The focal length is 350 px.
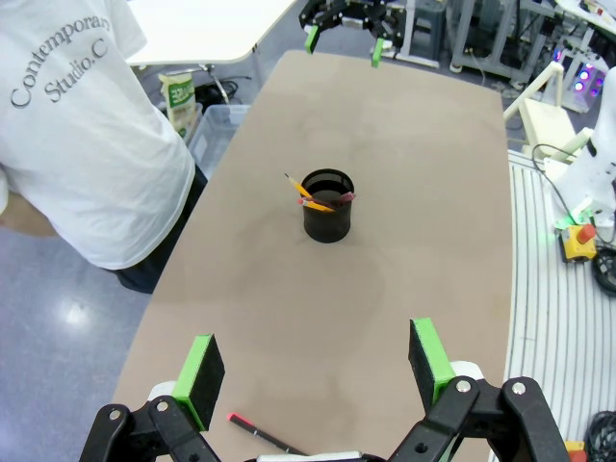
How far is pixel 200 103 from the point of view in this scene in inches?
82.53

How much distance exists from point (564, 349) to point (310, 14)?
813 millimetres

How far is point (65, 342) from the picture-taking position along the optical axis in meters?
1.447

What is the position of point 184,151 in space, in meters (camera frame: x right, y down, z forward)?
(-0.301, -0.208, 0.784)

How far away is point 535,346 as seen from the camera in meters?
0.608

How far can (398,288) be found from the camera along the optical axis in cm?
55.3

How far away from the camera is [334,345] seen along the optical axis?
51.4cm

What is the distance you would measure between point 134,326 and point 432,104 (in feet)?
5.029

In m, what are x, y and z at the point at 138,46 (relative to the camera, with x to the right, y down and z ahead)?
(-0.367, -0.410, 0.605)

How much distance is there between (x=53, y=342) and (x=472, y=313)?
192.3cm

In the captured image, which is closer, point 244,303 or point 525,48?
point 244,303

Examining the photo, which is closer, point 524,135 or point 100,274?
point 100,274

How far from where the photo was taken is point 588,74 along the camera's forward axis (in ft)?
6.656

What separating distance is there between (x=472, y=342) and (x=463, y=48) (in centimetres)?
239.0

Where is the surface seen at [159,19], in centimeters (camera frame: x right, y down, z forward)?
(-59.6, -86.6, 110.3)

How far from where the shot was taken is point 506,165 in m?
0.667

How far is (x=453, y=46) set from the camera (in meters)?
2.148

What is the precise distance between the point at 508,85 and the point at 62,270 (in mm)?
3257

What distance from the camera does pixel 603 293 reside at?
644mm

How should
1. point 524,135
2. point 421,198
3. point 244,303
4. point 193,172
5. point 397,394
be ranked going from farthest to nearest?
point 524,135, point 193,172, point 421,198, point 244,303, point 397,394

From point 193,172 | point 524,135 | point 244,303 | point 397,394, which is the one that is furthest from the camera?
point 524,135

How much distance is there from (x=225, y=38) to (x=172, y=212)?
1.968ft
